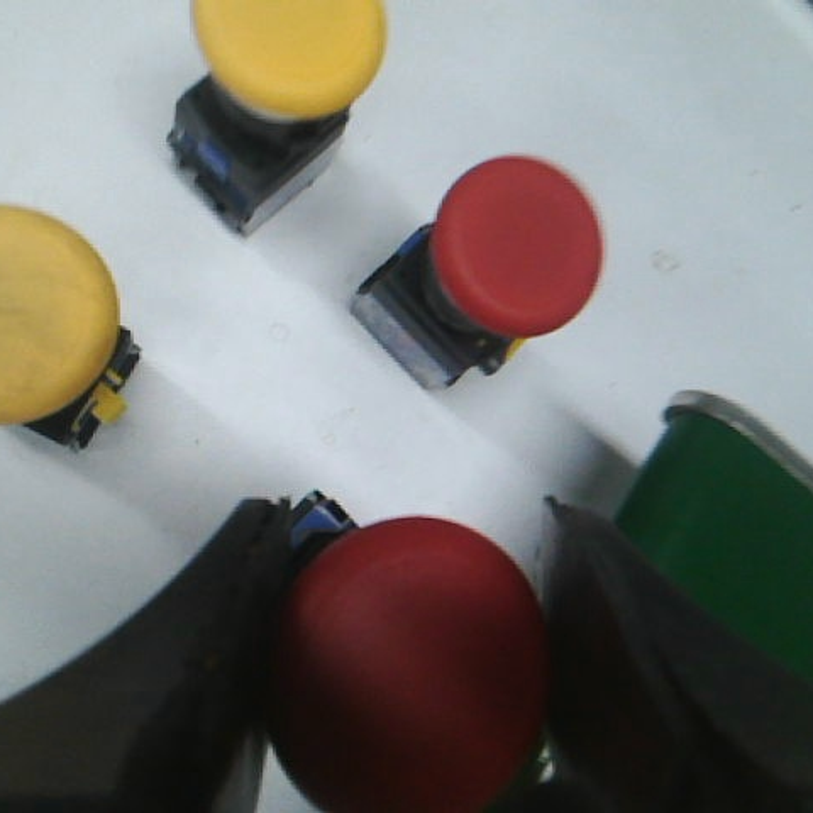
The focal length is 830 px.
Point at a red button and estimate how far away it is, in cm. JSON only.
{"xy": [514, 237], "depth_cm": 17.1}
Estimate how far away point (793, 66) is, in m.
0.295
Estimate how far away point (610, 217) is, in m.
0.266
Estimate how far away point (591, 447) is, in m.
0.253
